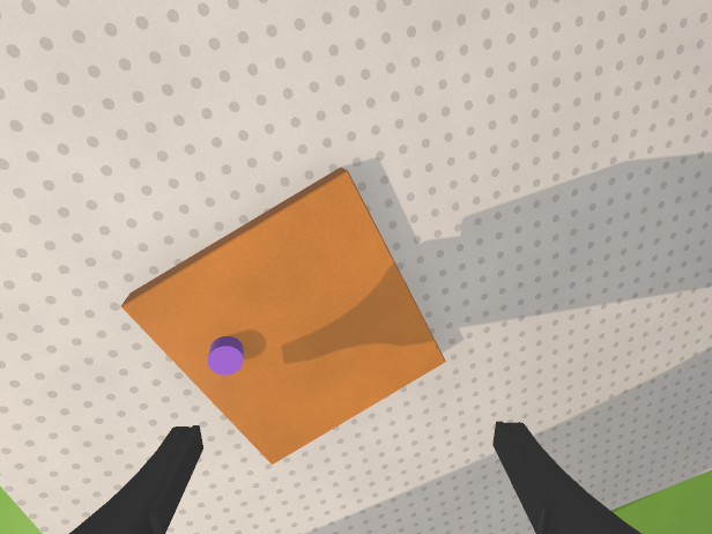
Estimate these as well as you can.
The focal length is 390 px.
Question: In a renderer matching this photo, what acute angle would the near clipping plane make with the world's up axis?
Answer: 65 deg

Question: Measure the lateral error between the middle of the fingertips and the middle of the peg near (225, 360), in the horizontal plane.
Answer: 3.7 cm

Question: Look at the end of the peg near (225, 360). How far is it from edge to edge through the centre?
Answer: 1.2 cm

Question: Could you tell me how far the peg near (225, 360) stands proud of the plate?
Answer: 0.7 cm

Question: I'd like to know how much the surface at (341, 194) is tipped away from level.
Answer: 0 deg

